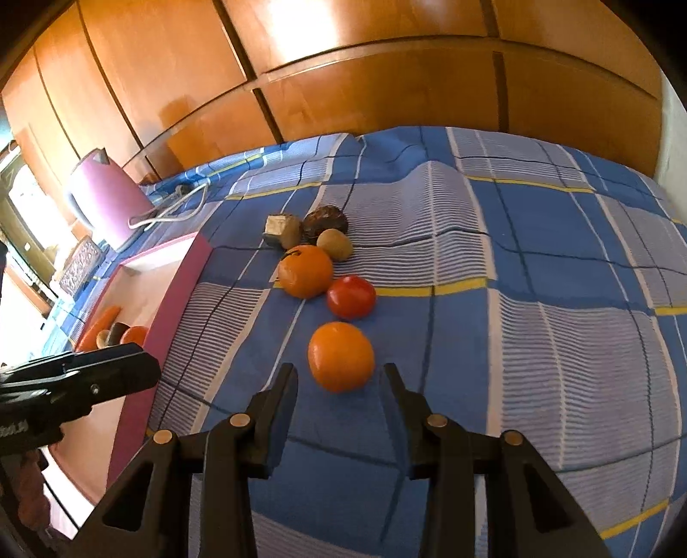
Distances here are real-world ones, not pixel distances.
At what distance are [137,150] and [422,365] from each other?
0.78 meters

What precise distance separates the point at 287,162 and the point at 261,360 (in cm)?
31.2

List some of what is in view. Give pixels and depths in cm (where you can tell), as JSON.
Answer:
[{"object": "pink kettle", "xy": [107, 202]}, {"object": "kiwi", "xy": [335, 244], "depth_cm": 20.0}, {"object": "blue checked bedspread", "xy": [537, 266], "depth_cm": 15.3}, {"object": "tomato", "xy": [351, 296], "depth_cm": 16.3}]

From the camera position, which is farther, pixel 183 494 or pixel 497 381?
pixel 497 381

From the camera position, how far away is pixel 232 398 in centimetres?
15.5

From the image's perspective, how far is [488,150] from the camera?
0.810ft

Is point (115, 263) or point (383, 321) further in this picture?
point (115, 263)

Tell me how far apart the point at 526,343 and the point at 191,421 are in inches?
8.58

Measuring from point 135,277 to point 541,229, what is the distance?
498 millimetres

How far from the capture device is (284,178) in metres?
0.33

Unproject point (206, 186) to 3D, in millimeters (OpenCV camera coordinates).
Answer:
(-239, -206, 408)

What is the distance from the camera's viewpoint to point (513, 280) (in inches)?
5.95

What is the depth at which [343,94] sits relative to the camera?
0.32 metres

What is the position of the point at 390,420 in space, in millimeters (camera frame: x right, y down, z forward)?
(20, 45, 89)

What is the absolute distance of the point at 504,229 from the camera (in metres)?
0.18

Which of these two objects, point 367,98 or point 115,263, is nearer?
point 367,98

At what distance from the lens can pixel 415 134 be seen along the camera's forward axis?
29.7 centimetres

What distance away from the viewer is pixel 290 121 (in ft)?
1.25
